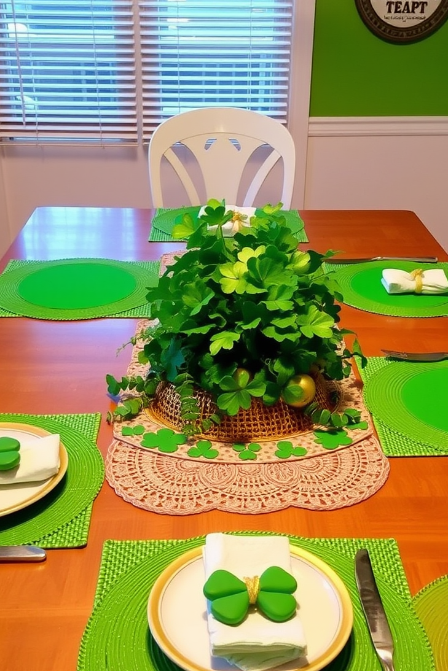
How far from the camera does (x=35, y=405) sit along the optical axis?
1198mm

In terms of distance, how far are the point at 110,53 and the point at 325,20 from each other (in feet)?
2.75

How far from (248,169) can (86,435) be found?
2.25 metres

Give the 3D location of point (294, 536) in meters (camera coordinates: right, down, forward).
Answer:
(0.08, 0.24, 0.90)

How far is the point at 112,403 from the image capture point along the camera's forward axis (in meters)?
1.20

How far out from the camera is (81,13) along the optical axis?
300cm

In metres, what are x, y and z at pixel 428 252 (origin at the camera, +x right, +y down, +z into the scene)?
(0.50, -0.20, 1.87)

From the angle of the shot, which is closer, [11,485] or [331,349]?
[11,485]

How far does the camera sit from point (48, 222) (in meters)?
2.05

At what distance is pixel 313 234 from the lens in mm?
1978

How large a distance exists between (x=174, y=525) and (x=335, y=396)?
37cm

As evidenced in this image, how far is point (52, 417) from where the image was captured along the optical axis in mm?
1155

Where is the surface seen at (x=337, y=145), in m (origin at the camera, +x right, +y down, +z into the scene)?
(0.46, -0.77, 3.15)

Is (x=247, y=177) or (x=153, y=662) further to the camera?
(x=247, y=177)

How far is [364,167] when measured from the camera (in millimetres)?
3194

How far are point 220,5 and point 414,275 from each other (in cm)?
183

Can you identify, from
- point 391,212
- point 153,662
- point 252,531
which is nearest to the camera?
point 153,662

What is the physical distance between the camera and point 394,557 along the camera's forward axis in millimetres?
868

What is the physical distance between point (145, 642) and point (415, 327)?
3.00ft

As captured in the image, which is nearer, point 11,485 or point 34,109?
point 11,485

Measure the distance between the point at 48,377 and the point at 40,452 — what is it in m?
0.31

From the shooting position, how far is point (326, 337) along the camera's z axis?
1.09 metres

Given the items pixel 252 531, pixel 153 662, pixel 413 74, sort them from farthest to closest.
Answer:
pixel 413 74
pixel 252 531
pixel 153 662
